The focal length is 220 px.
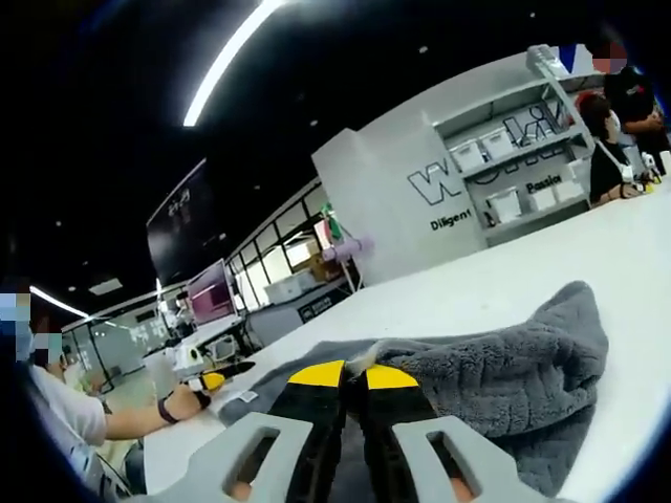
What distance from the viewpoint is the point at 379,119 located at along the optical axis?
8.342ft

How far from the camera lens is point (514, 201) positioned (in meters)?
1.60

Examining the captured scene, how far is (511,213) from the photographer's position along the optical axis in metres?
1.65

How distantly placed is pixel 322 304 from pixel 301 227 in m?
2.34

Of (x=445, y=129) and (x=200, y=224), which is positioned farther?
(x=445, y=129)

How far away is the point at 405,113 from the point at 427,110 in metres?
0.30

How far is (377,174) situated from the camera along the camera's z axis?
8.618 feet

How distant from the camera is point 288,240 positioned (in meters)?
4.71

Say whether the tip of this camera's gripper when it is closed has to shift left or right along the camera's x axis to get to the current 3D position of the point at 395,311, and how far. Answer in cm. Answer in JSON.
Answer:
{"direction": "right", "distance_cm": 12.0}

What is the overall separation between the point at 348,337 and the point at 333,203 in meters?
2.68

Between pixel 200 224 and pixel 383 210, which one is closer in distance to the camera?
pixel 200 224

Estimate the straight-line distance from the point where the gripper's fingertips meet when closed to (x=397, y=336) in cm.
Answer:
33.2

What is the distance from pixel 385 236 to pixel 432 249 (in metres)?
0.62

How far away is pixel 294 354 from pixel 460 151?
6.600ft

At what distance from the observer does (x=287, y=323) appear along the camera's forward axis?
233.4 centimetres

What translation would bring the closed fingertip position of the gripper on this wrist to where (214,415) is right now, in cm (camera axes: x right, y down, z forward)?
(-28.3, 25.3, 17.3)

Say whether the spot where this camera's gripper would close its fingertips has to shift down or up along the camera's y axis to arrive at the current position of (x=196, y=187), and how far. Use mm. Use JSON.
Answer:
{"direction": "up", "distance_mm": 357}

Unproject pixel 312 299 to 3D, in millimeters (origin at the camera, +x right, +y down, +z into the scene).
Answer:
(-412, 418, 2454)

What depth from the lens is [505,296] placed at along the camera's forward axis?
0.36 m

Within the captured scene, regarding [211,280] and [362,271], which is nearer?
[211,280]

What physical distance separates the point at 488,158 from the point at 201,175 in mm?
2173

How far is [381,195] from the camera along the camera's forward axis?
8.745ft

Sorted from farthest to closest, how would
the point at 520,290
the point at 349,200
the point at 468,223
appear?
the point at 349,200 > the point at 468,223 > the point at 520,290

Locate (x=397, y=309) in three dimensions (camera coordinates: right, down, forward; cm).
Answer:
(13.9, 13.6, 61.4)

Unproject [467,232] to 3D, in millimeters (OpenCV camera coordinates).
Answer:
(1394, -358, 2345)

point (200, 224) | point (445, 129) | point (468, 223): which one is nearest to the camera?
point (200, 224)

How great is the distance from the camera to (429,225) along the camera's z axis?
8.460 ft
